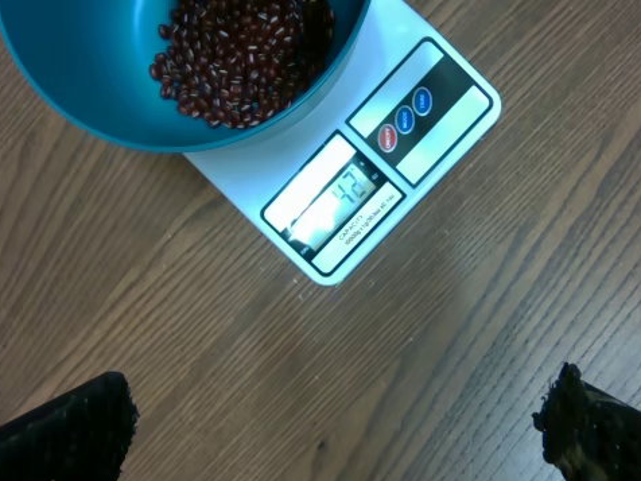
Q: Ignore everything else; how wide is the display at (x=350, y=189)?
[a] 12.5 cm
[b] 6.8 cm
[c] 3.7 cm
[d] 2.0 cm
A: [d]
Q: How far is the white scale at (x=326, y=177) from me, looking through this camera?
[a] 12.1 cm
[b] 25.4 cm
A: [b]
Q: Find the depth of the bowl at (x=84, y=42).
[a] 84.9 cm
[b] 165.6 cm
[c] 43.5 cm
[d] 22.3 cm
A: [d]
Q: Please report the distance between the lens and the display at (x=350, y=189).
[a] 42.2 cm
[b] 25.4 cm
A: [b]
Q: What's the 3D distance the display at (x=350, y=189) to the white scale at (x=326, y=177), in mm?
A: 16 mm
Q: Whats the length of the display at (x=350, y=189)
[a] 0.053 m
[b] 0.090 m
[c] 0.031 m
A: [a]
